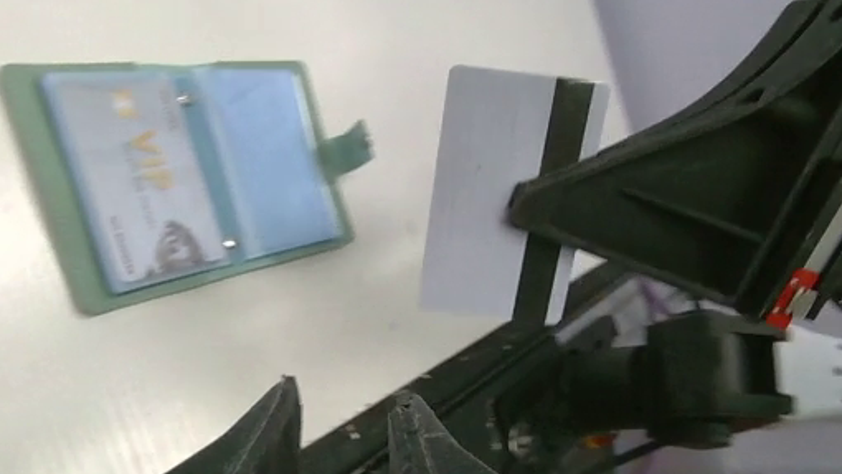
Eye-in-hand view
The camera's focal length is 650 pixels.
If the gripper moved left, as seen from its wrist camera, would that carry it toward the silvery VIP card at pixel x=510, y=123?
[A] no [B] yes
[A]
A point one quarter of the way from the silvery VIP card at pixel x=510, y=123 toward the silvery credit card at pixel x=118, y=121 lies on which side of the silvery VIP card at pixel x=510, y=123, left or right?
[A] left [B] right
[A]
